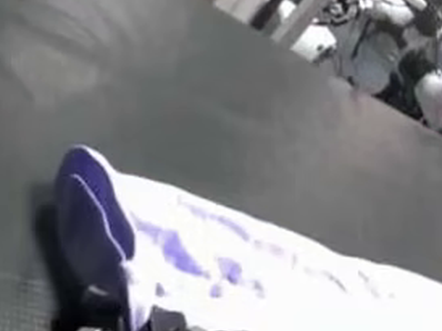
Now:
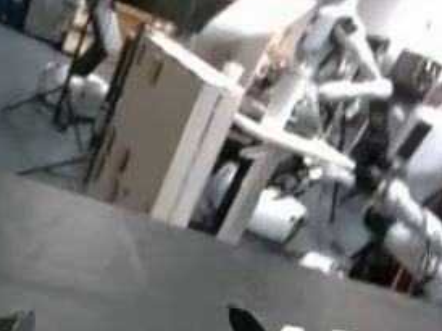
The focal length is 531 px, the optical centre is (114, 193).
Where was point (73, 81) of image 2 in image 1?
out of view
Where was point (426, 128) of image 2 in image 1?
out of view
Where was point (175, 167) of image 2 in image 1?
out of view
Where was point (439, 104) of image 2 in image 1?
out of view
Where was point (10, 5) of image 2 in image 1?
out of view
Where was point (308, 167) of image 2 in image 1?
out of view
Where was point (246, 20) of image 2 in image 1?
out of view
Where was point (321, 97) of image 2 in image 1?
out of view
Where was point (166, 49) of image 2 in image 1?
out of view
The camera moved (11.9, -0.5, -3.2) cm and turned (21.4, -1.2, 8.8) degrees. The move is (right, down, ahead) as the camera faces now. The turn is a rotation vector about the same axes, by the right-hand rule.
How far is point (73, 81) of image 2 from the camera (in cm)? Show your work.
In image 1: out of view, so can't triangulate
Estimated depth ≈ 370.2 cm
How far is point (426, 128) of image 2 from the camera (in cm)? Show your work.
In image 1: out of view, so can't triangulate
Estimated depth ≈ 191.8 cm
